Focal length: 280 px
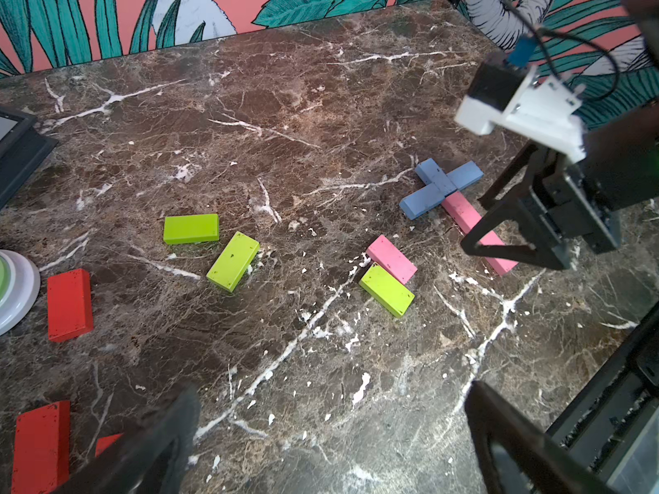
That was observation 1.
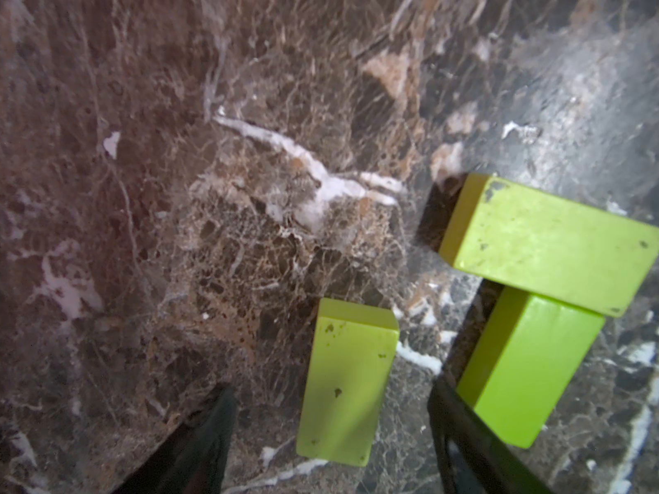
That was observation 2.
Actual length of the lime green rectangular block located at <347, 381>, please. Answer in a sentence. Lengthwise, the lime green rectangular block located at <347, 381> comes in at around 62 millimeters.
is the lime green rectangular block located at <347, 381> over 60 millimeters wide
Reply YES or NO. NO
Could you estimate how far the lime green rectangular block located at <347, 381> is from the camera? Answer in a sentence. The distance from the camera to the lime green rectangular block located at <347, 381> is 104 millimeters.
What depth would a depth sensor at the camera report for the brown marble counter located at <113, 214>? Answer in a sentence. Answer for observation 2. The z-distance from the camera to the brown marble counter located at <113, 214> is 108 millimeters.
